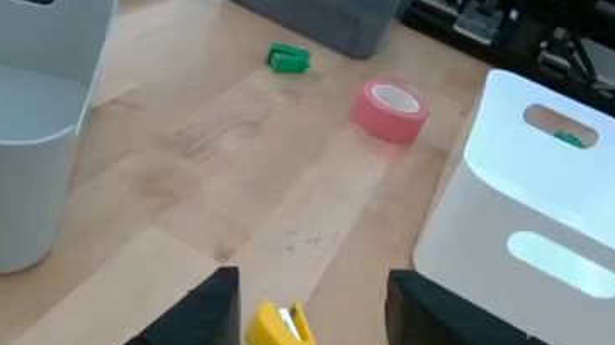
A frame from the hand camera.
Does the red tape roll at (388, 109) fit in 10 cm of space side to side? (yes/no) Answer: yes
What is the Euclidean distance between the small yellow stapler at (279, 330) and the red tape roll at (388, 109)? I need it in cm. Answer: 25.4 cm
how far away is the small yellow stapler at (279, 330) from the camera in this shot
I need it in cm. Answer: 25.0 cm
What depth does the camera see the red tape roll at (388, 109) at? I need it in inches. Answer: 17.6 in
